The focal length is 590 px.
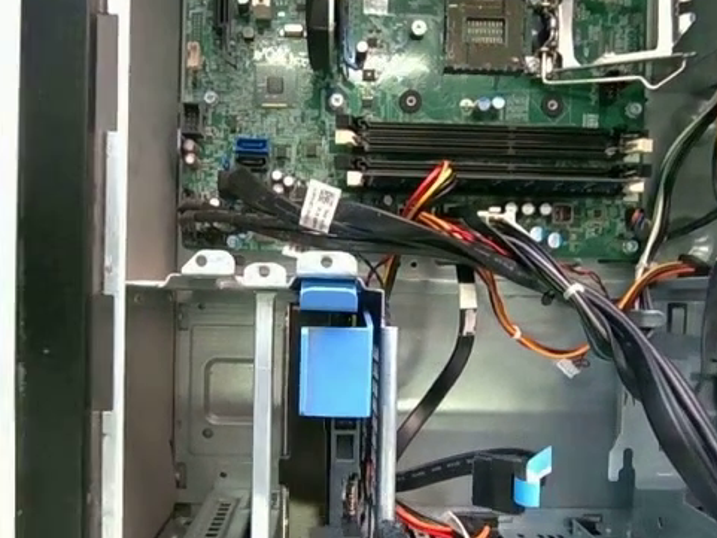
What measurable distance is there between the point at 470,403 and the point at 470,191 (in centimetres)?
11.6

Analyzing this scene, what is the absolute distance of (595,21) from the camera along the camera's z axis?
1.065 ft

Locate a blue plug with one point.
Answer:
(526, 479)

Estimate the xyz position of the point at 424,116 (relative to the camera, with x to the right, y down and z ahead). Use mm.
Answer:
(34, -79, 318)

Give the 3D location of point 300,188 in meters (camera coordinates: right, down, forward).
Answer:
(-0.031, -0.042, 0.312)

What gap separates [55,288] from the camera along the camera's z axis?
149 mm

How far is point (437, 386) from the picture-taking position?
28.3 centimetres

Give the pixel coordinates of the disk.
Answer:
(336, 370)

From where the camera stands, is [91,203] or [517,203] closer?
[91,203]

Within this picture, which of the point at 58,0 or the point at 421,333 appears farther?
the point at 421,333

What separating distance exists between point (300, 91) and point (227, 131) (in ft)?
0.143

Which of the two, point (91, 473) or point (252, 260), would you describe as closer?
point (91, 473)

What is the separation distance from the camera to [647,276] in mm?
298

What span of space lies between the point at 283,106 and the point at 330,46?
0.056m

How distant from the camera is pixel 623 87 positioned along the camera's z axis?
0.321 m

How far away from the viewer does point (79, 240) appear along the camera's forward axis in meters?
0.150

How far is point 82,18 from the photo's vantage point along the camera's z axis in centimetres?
15.3

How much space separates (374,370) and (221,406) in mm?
163

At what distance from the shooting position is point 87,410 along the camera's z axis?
15.1 cm
